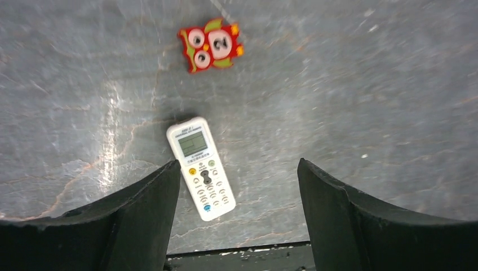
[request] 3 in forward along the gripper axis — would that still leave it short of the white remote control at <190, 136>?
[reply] Yes
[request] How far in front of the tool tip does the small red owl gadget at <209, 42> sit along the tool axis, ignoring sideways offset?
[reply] Approximately 17.8 cm
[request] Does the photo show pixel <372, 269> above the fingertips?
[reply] No
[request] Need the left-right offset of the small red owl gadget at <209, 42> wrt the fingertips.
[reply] 3.4 cm left
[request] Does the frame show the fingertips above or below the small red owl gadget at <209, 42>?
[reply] Below
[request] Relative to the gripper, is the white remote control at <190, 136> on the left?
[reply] Yes
